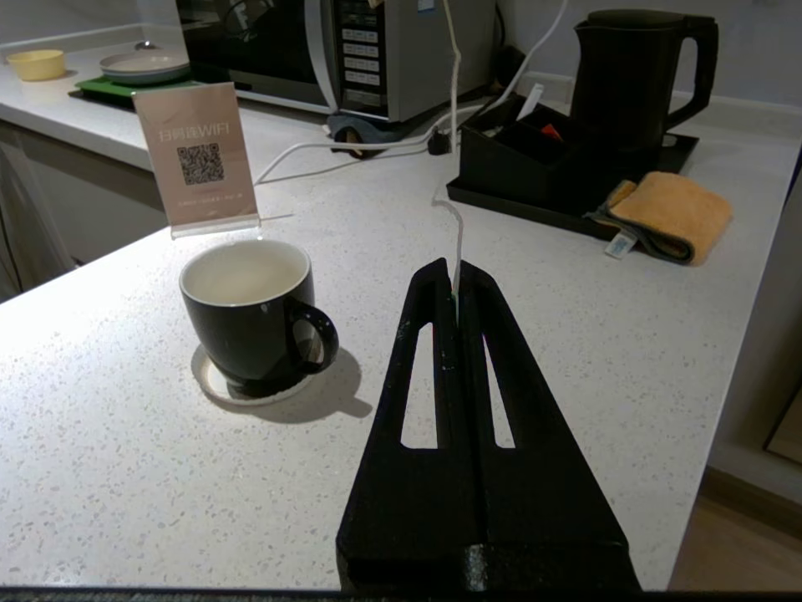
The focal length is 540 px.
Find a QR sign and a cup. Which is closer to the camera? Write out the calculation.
QR sign: pixel (198, 157), depth ≈ 58.5 cm
Cup: pixel (261, 324), depth ≈ 36.4 cm
Compare the depths: 36.4 < 58.5
Answer: cup
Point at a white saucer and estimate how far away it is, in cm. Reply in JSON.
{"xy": [216, 387], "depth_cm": 42.3}
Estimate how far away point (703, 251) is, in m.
0.55
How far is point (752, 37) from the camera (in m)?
0.82
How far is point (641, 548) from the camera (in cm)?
31.8
